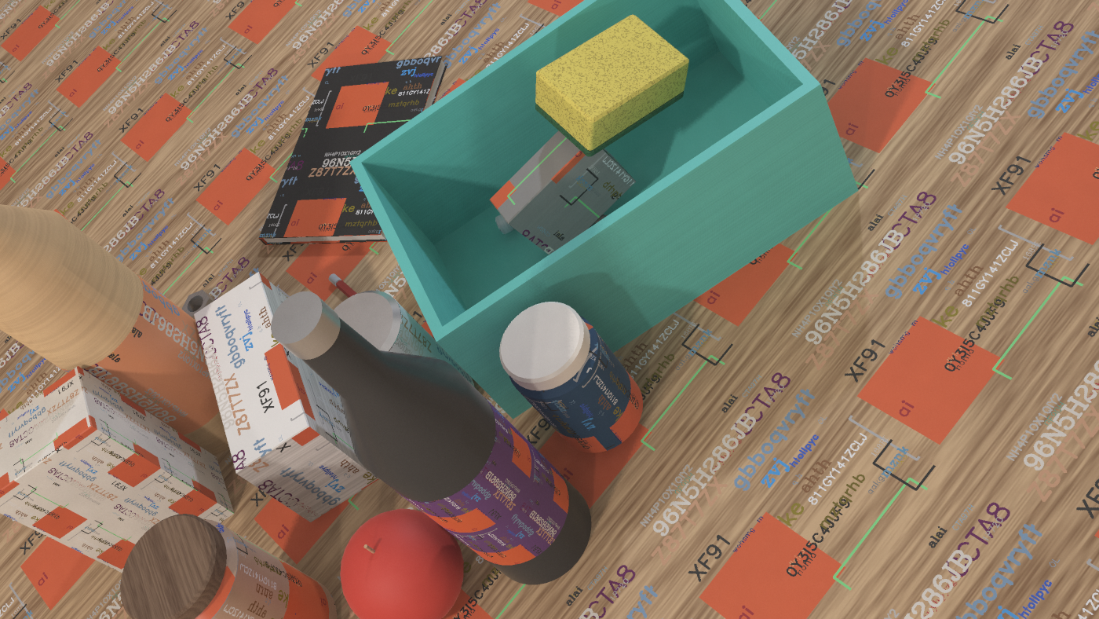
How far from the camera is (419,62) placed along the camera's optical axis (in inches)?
44.47

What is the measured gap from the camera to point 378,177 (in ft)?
3.093

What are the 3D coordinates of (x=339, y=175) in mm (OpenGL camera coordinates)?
(-189, 120, -1095)

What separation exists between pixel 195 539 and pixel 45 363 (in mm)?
463

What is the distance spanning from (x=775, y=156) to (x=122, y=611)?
61.0 centimetres

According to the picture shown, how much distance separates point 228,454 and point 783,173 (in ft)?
1.640

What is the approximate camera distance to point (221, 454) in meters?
0.998

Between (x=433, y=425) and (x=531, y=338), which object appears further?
(x=531, y=338)

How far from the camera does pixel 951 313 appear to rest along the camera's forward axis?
2.618 feet

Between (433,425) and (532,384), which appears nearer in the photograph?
(433,425)

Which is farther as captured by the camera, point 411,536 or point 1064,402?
point 411,536

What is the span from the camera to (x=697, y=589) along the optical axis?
2.538 feet

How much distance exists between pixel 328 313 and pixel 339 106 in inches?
22.66

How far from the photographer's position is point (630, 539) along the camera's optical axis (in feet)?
2.658

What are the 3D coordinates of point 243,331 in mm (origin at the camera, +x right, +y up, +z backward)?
(-230, -17, -919)

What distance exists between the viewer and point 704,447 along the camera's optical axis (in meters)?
0.822

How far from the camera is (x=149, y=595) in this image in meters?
0.764
